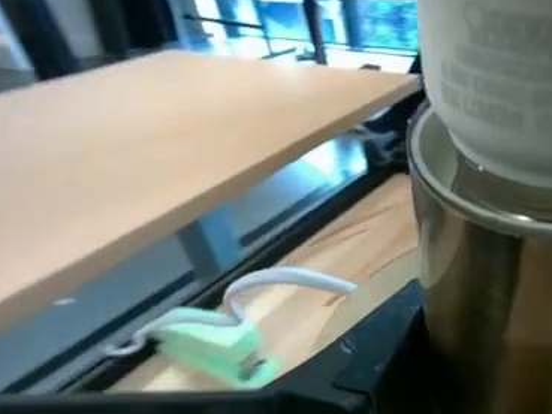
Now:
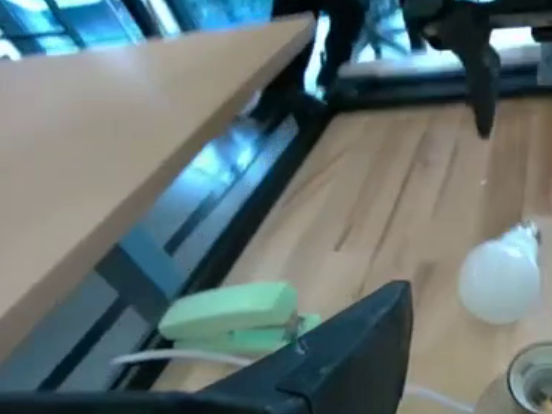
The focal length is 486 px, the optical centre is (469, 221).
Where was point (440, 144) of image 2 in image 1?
hidden
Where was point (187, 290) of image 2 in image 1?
[194, 299]
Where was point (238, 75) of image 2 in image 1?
[330, 116]
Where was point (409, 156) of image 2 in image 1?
hidden
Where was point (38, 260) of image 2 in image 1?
[99, 237]
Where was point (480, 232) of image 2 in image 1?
hidden
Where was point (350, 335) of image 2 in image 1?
on the gripper
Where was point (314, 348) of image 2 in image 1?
on the gripper
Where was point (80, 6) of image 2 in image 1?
[275, 11]
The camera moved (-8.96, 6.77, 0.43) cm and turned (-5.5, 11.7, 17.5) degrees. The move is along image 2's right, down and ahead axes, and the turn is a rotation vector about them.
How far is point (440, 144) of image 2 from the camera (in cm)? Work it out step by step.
In image 1: hidden, so can't triangulate
Depth by eye ≈ 57.6 cm
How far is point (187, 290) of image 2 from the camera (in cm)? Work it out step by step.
In image 1: (194, 299)
Lens distortion: small
With the camera's turn undone = (194, 299) rotated by (5.5, -11.7, -17.5) degrees = (89, 365)
Disparity in x = 89 - 187 = -98 px
Pixels from centre = 89 - 469 = -380 px
Depth = (focal length · move right - pixels from centre · move ahead) / disparity = (486 · (-8.96) - (-380) · 0.43) / (-98) = (-4354.56 - (-163.4)) / (-98) = -4191.16 / (-98) = 42.8 cm
